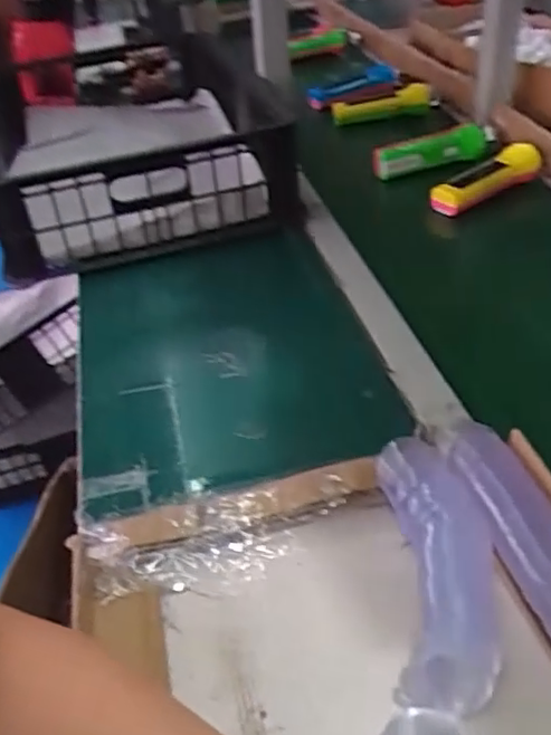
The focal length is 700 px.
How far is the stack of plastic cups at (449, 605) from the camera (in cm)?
47.4
